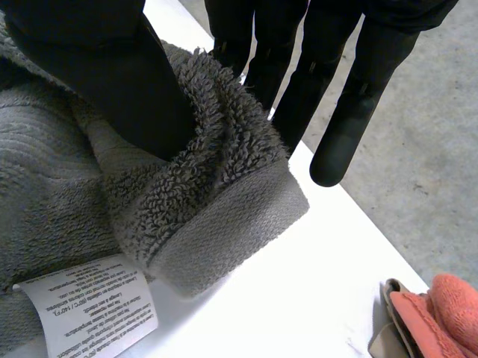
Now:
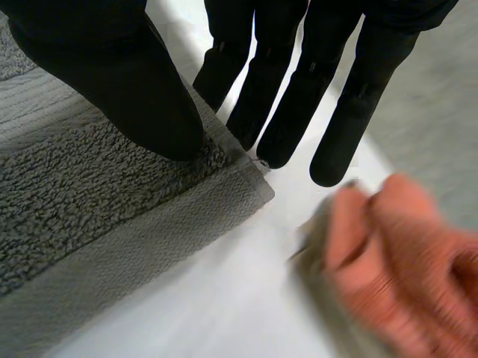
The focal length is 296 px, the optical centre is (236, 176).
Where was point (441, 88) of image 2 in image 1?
[439, 178]
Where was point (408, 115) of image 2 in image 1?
[412, 203]
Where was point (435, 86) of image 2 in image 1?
[433, 176]
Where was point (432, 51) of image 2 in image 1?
[425, 147]
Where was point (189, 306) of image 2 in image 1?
out of view
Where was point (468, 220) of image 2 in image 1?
out of view
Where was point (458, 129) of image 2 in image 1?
[461, 215]
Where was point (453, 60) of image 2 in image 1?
[446, 155]
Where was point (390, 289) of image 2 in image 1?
out of view
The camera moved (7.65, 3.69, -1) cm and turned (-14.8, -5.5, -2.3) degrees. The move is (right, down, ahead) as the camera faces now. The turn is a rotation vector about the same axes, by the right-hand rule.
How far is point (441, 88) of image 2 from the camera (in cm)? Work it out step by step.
Match in image 1: (439, 178)
Lens distortion: small
With the camera's turn undone = (439, 178) rotated by (14.8, 5.5, 2.3) degrees = (492, 107)
Parallax in x = 492 - 441 = 51 px
Pixels from centre = 492 - 236 = 256 px
Depth = (focal length · move right - pixels from centre · move ahead) / parallax = (296 · 7.65 - 256 · (-1)) / 51 = (2264.4 - (-256)) / 51 = 2520.4 / 51 = 49.4 cm
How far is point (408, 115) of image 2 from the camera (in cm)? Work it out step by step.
Match in image 1: (412, 203)
Lens distortion: small
With the camera's turn undone = (412, 203) rotated by (14.8, 5.5, 2.3) degrees = (455, 133)
Parallax in x = 455 - 408 = 47 px
Pixels from centre = 455 - 236 = 219 px
Depth = (focal length · move right - pixels from centre · move ahead) / parallax = (296 · 7.65 - 219 · (-1)) / 47 = (2264.4 - (-219)) / 47 = 2483.4 / 47 = 52.8 cm
